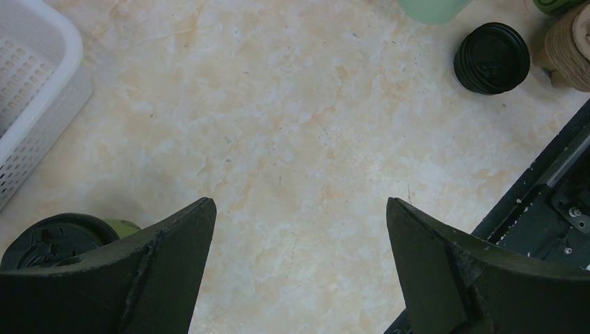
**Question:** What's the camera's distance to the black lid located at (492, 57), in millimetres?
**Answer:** 404 millimetres

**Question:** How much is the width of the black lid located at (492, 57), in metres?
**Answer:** 0.100 metres

